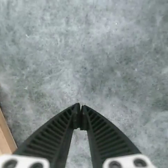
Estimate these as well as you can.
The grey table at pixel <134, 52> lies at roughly 5.1in from the camera.
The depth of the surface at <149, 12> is 4.9in.
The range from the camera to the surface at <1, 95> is 5.8in.
